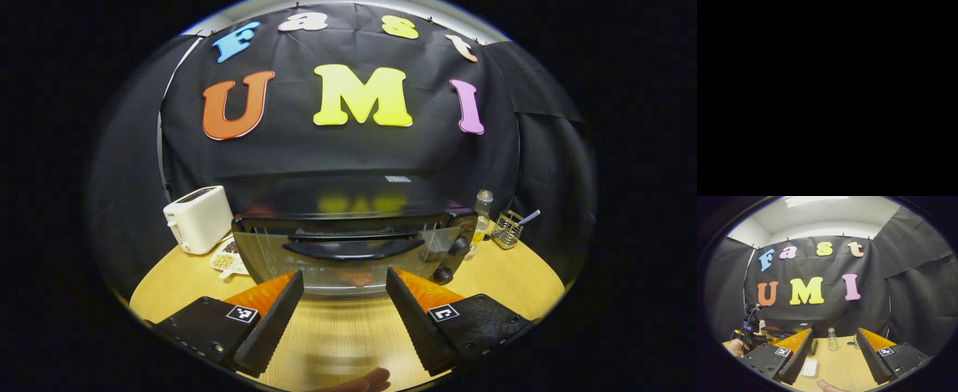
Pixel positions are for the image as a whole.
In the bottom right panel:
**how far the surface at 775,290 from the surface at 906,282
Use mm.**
1303 mm

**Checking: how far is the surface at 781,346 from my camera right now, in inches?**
3.0 in

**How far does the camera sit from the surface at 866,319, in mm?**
798 mm

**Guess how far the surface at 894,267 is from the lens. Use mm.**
638 mm

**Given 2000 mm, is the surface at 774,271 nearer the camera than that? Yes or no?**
yes

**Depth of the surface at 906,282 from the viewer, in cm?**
51.8 cm

